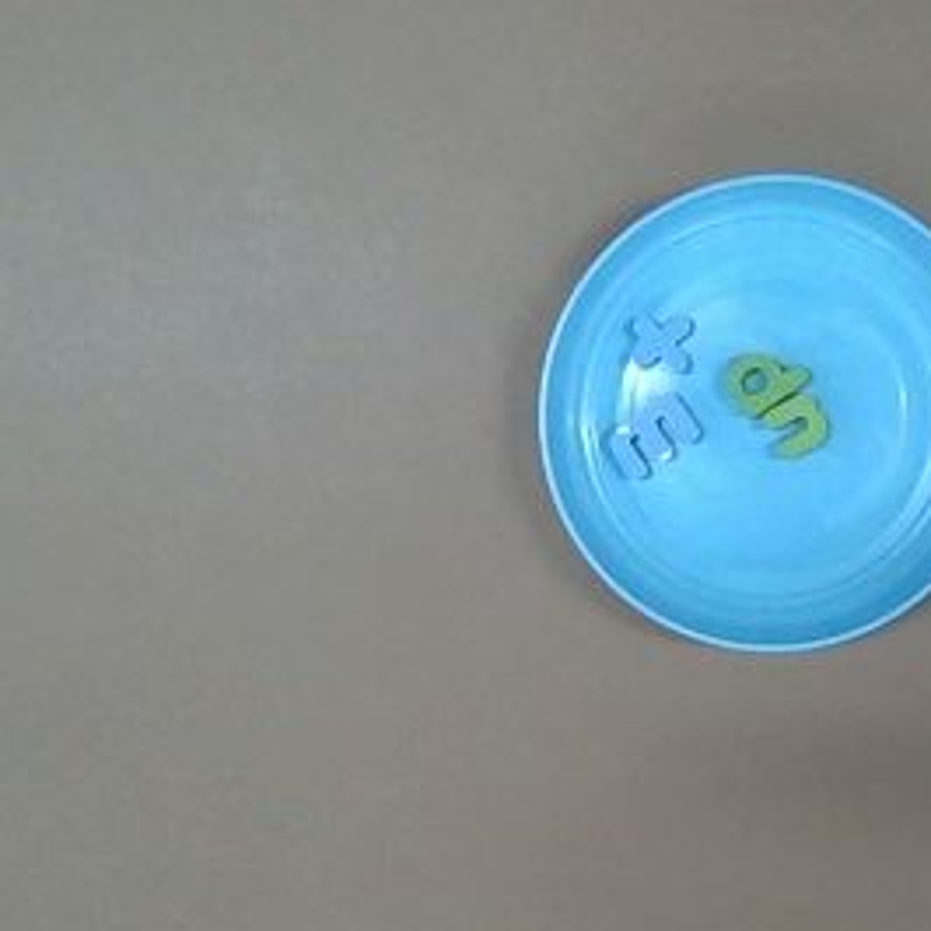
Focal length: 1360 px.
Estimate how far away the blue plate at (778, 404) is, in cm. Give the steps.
Real size ≈ 20.0 cm
Edges: (777, 176), (777, 649)
Size in the image = 649 - 176 = 473 px
Distance from the camera = focal length * real size / size in the image = 1360 * 20.0 / 473 = 57.5 cm
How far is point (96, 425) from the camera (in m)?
0.601
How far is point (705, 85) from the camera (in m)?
0.577
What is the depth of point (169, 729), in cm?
62.3
